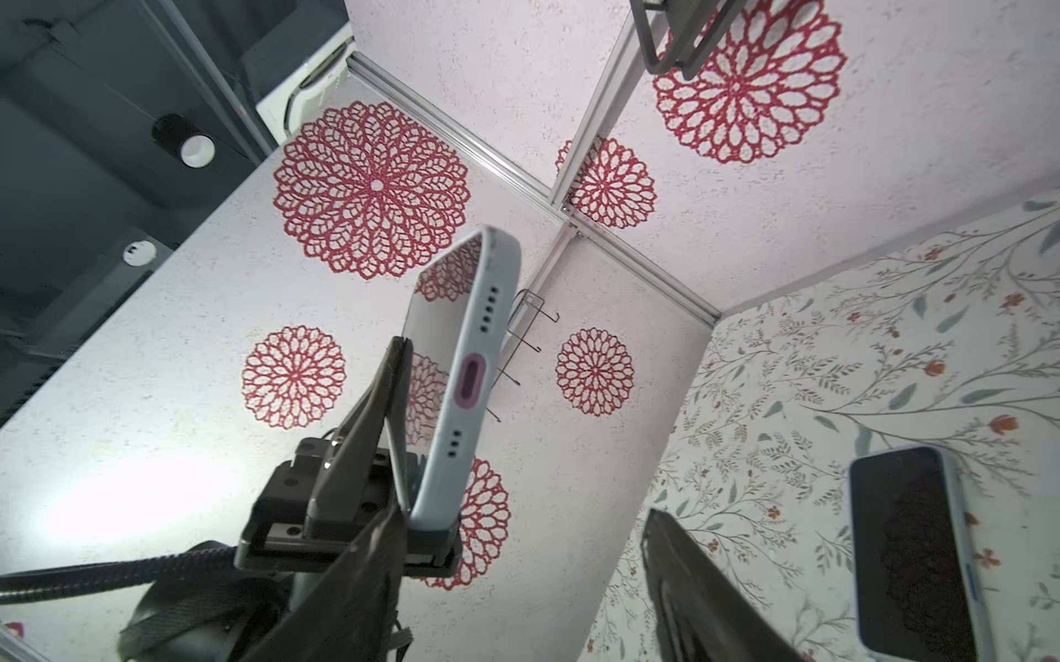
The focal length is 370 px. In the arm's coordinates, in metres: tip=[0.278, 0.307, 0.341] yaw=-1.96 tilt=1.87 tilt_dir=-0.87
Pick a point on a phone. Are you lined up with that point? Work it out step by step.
Phone: at (922, 612)
Where the gripper would land if lowered straight down: below the picture
Offset right in the picture ≈ 0.050 m
Offset up in the picture ≈ 0.172 m
Picture right, in the arm's axes = (cos(yaw), sin(yaw)) = (cos(-1.96), sin(-1.96)) = (-0.379, -0.925)
Picture up, in the arm's axes = (-sin(yaw), cos(yaw)) = (0.925, -0.379)
Move = offset right × picture right + offset up × picture up = 0.050 × (-0.379, -0.925) + 0.172 × (0.925, -0.379) = (0.140, -0.111) m
New position = tip + move = (0.278, 0.307) + (0.140, -0.111) = (0.418, 0.196) m
Distance to move = √(0.140² + (-0.111)²) = 0.179 m
Lined up (within 0.02 m)? 0.179 ≥ 0.02, so no
